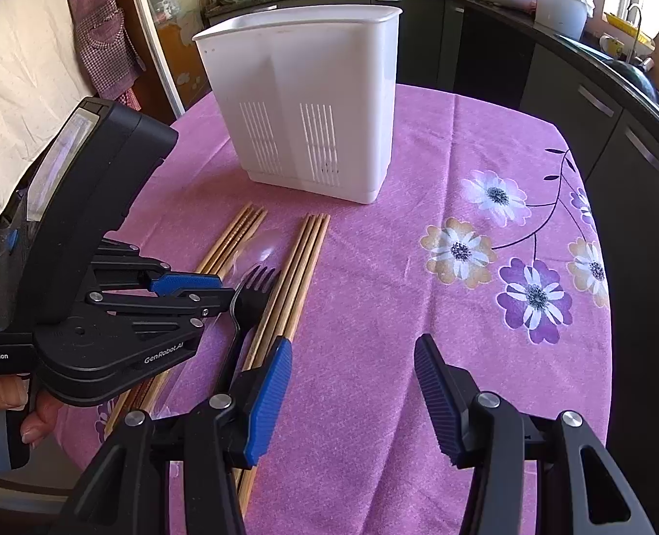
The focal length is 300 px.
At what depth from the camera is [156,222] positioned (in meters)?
0.28

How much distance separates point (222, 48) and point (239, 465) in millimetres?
228

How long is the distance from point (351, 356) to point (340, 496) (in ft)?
0.30

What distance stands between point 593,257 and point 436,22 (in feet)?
5.46

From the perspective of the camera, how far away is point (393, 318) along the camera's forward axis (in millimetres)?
197

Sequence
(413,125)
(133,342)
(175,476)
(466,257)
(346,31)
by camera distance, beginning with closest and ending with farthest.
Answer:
(133,342)
(346,31)
(175,476)
(466,257)
(413,125)

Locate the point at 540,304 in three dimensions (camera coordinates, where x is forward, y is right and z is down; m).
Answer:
(0.187, 0.161, 0.028)

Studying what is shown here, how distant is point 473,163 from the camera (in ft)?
0.90

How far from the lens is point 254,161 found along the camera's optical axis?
10.04 inches

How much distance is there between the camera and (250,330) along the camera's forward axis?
0.666 ft

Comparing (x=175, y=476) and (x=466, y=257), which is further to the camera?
(x=466, y=257)

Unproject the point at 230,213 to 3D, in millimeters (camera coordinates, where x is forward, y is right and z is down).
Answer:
(267, -93, -50)

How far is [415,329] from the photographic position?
0.19 meters

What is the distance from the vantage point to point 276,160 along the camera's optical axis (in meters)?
0.24

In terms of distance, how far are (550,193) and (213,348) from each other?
0.35 m

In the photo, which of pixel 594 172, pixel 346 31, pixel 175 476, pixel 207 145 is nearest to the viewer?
pixel 346 31

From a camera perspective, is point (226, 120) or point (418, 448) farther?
point (226, 120)

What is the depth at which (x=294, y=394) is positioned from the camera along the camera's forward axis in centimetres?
17.8

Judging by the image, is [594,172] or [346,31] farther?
[594,172]

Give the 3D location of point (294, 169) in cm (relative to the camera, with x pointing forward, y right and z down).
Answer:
(24.4, -3.0, -8.3)

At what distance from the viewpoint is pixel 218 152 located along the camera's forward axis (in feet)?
1.08

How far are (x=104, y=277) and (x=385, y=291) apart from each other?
0.18 m

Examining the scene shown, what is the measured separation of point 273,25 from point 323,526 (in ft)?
0.98
